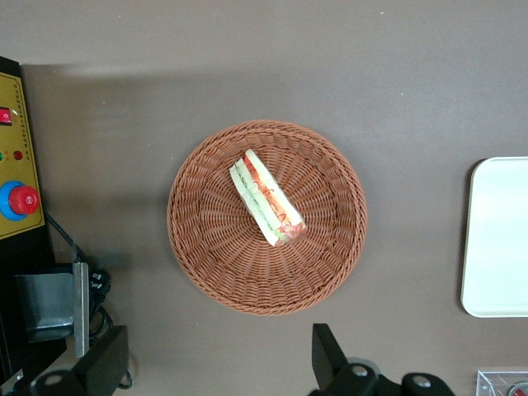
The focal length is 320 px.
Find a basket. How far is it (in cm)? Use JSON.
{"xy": [207, 247], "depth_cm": 52.5}
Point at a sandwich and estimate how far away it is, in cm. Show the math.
Pixel: (266, 197)
Edges: (248, 210), (280, 187)
Size in pixels = sqrt((280 - 248)^2 + (210 - 187)^2) = 39 px
Physical size ≈ 5.1 cm
Distance from the camera = focal length * physical size / size in pixels = 320 * 5.1 / 39 = 41.8 cm
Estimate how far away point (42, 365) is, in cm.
51.7
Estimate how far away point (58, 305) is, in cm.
50.1
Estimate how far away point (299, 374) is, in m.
0.571
